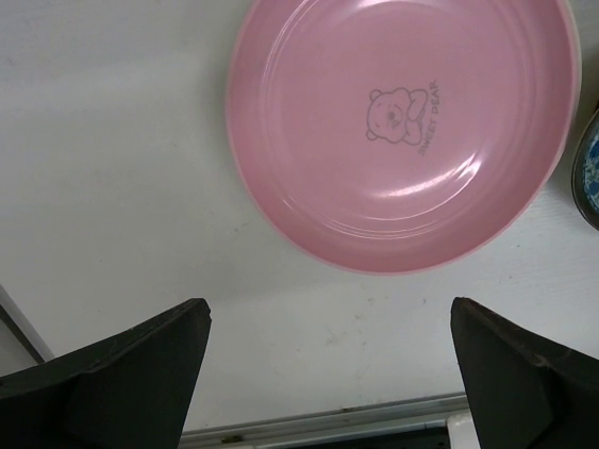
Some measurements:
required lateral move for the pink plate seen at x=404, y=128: right
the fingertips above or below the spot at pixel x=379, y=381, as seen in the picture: above
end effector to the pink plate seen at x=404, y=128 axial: 14.5cm
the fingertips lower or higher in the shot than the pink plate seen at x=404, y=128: lower
